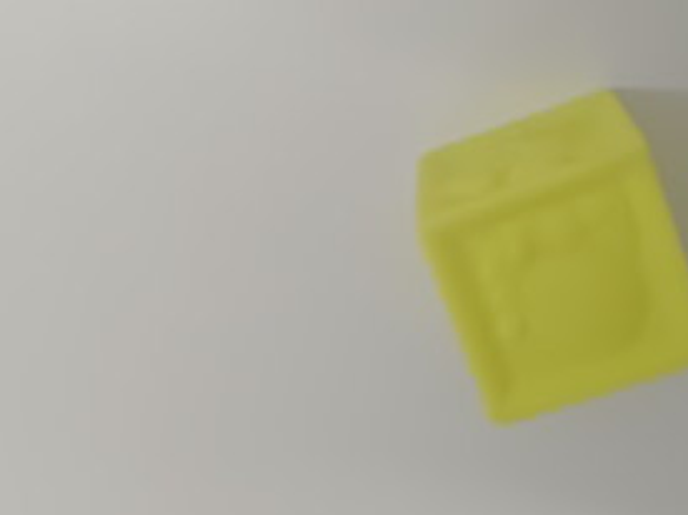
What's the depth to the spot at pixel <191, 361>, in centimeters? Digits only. 35.0
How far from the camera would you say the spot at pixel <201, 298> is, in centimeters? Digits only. 34.3
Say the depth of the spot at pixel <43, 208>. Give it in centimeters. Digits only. 33.8
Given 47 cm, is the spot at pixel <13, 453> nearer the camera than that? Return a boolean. true
